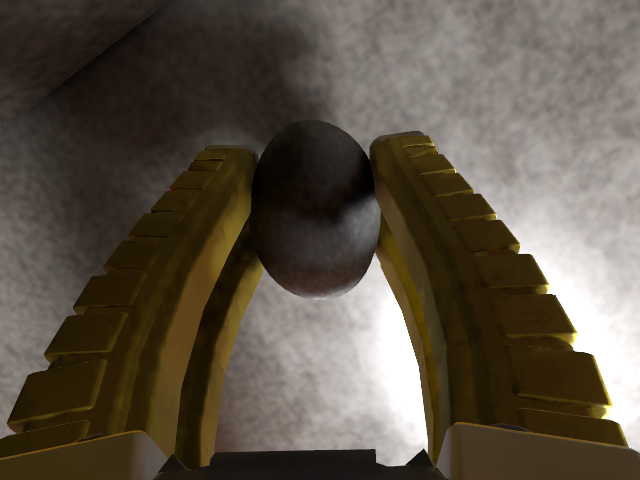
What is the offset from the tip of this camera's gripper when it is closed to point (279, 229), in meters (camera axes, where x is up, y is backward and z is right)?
(-0.012, 0.028, -0.011)

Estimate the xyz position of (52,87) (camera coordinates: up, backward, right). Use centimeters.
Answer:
(8.7, -22.2, -15.3)

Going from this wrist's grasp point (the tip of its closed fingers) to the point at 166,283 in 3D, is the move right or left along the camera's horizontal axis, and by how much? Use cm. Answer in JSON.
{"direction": "left", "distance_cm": 3.3}

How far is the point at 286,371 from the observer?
10.33 inches

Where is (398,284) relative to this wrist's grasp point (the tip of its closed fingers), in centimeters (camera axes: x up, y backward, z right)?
(-3.0, 2.0, 2.6)

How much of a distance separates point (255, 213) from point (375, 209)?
0.129 ft

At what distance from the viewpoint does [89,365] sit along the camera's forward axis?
0.07 metres

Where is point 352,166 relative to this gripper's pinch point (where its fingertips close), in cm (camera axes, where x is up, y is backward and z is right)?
(0.8, 2.5, 1.1)

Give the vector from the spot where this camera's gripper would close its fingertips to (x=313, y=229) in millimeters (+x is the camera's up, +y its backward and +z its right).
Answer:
(-12, 31, -1)

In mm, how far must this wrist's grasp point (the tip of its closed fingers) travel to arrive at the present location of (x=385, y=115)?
102

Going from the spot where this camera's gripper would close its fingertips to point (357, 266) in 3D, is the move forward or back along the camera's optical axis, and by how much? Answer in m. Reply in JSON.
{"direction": "back", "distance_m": 0.020}

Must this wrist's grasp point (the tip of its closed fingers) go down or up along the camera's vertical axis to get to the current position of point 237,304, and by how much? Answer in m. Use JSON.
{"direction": "down", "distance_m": 0.036}

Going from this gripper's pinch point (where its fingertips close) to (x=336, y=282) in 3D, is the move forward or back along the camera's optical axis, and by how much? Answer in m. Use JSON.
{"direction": "back", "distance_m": 0.020}

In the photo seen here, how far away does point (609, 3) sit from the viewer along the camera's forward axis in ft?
0.67

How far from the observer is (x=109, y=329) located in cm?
7.6

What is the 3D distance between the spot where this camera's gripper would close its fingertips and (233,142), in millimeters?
106

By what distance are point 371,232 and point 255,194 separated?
39mm

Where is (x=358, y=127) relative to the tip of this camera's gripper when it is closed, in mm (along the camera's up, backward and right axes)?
(50, -78, 23)

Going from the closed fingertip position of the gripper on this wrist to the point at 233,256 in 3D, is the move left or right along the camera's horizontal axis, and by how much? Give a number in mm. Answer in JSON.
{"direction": "left", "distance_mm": 29}

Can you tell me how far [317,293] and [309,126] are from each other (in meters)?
0.06
